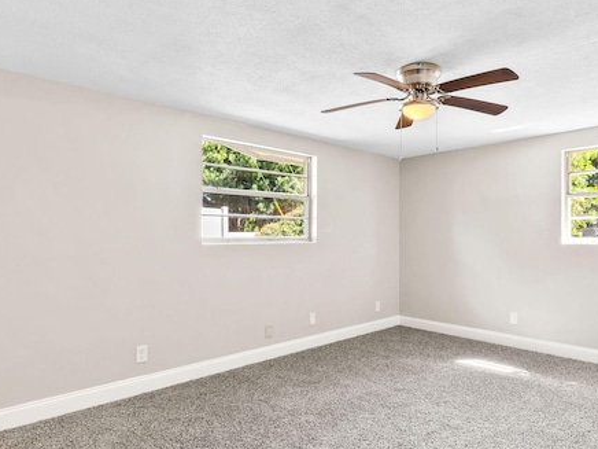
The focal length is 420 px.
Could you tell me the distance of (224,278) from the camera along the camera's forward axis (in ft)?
13.1

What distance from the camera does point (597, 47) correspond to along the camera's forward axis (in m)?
2.22

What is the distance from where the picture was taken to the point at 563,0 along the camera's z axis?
1.81 meters

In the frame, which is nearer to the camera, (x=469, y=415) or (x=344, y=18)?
(x=344, y=18)

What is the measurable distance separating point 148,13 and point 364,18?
103 cm

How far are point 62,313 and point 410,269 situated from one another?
154 inches

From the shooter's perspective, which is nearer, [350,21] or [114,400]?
[350,21]

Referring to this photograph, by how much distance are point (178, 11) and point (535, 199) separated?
383cm

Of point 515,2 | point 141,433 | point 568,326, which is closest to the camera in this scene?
point 515,2

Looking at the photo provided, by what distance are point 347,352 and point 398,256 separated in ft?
5.80

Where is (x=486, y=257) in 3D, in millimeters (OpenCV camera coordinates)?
(2201, 387, 4674)

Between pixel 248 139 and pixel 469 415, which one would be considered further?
pixel 248 139

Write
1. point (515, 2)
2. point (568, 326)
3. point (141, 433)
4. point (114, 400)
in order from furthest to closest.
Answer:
point (568, 326) → point (114, 400) → point (141, 433) → point (515, 2)

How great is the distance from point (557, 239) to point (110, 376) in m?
4.28

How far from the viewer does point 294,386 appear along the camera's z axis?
3.45 meters

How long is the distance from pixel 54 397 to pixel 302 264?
2412mm

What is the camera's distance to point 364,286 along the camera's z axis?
5228 mm

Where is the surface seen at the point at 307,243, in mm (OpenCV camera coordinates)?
(119, 219, 4668)

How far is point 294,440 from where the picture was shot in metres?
2.53

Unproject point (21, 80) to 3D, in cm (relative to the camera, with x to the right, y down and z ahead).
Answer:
(-180, -94, 307)

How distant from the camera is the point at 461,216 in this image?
493 centimetres

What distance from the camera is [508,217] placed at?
4.48 meters

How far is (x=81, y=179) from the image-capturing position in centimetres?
327
